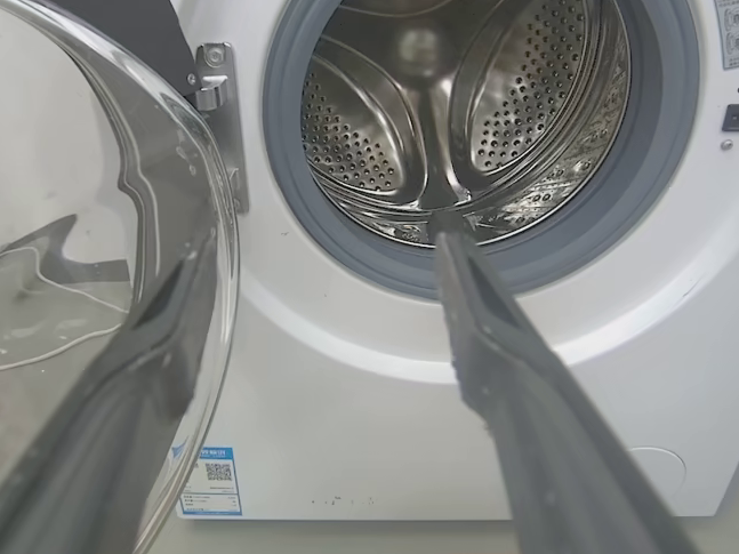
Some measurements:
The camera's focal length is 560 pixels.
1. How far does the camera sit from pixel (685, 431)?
around 60.2cm
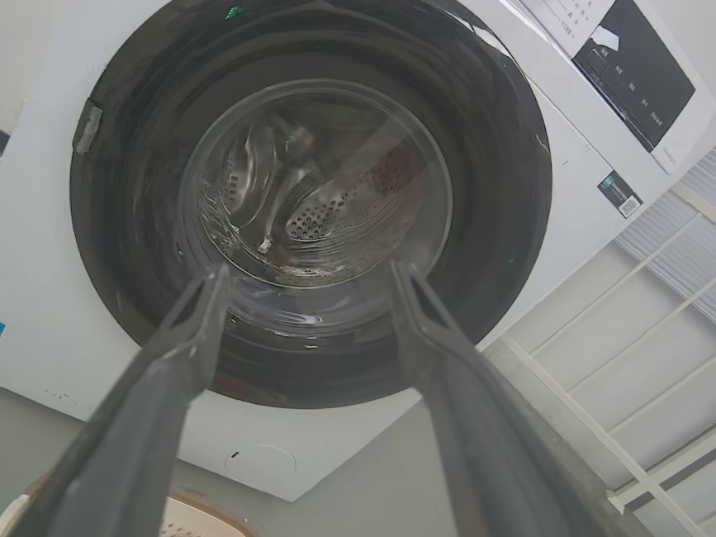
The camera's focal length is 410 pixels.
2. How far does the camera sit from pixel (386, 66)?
around 37.2cm
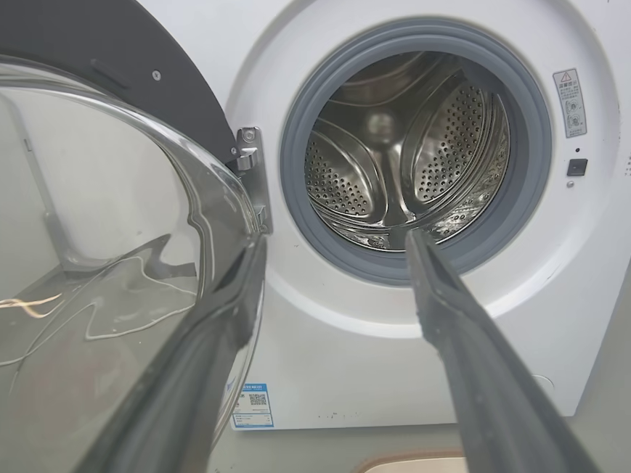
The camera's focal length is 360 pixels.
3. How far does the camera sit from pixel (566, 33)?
around 35.7cm
